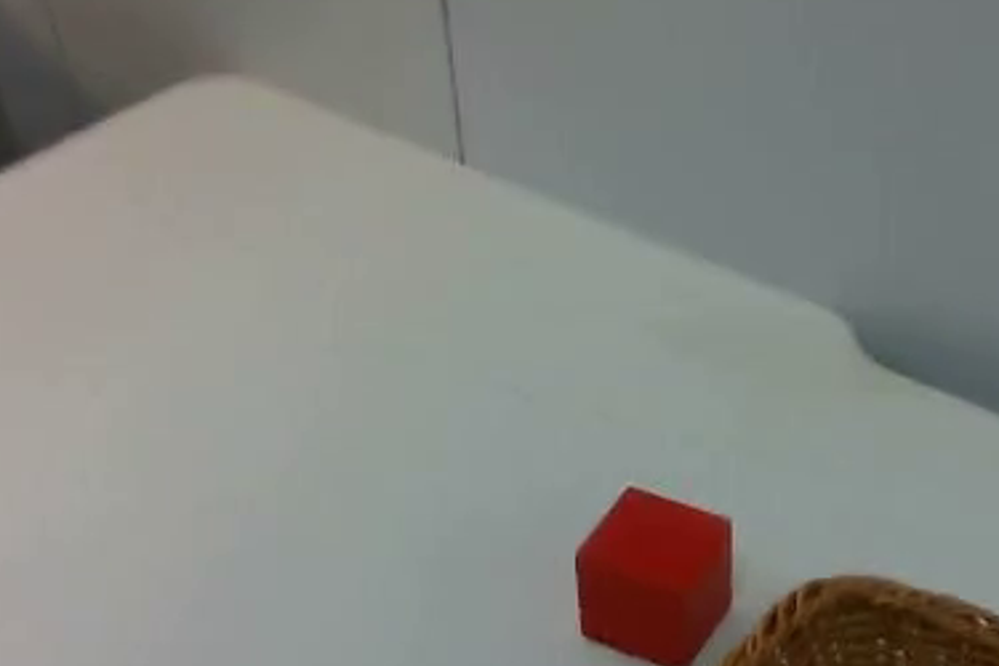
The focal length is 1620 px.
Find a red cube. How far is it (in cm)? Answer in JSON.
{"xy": [656, 555], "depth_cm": 64.7}
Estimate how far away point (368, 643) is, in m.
0.68
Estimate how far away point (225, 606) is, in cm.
69.9
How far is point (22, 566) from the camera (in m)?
0.72
